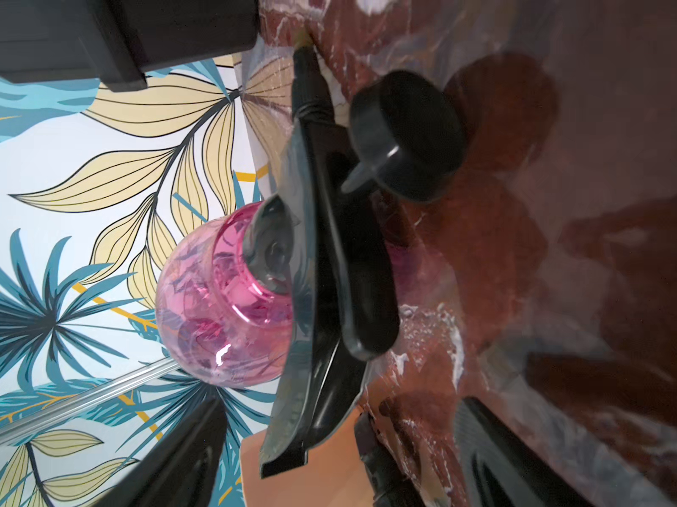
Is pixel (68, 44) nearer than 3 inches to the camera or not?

no

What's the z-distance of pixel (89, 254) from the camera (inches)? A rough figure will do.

It's about 20 inches away.

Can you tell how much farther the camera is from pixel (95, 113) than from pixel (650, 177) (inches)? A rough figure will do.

13 inches.

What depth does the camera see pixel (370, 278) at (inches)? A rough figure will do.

Approximately 4 inches.

